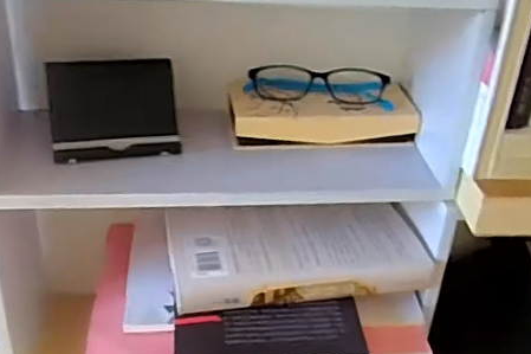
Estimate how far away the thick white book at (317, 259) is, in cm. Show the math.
Edges: (170, 267), (421, 241)
Real size ≈ 22.3 cm
Apparent size = √((421 − 170)² + (267 − 241)²) = 252 px
Focal length ≈ 690 px
Distance from the camera = focal length × real size / apparent size = 690 × 22.3 / 252 = 61.1 cm
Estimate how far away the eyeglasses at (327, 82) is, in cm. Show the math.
Edges: (247, 76), (391, 82)
Real size ≈ 13.1 cm
Apparent size = √((391 − 247)² + (82 − 76)²) = 144 px
Distance from the camera = focal length × real size / apparent size = 690 × 13.1 / 144 = 62.8 cm
